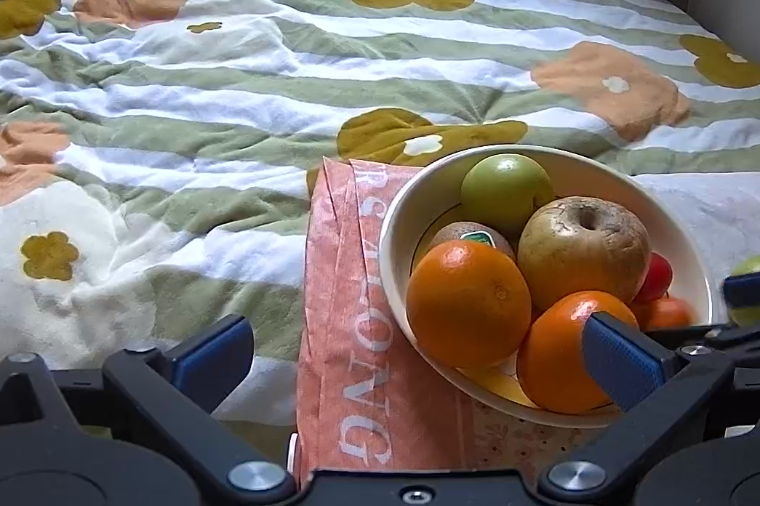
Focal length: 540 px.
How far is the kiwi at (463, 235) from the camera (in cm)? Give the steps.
Real size ≈ 3.9 cm
Edge pixels: (437, 232), (508, 242)
Apparent size = √((508 − 437)² + (242 − 232)²) = 72 px
Depth = focal length × real size / apparent size = 540 × 3.9 / 72 = 29.2 cm
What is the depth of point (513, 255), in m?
0.29
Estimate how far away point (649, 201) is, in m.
0.34
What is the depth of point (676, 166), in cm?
76.4
